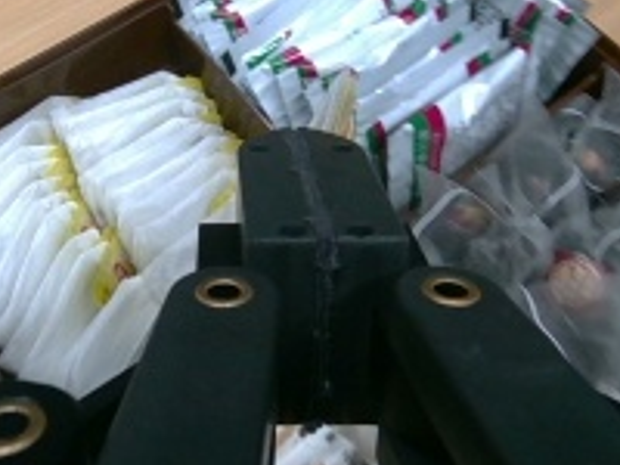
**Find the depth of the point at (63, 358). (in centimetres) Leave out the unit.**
21.9

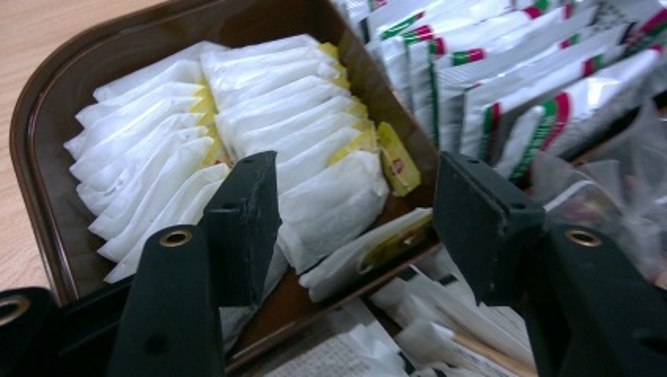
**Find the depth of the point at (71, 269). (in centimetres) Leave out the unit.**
10.3

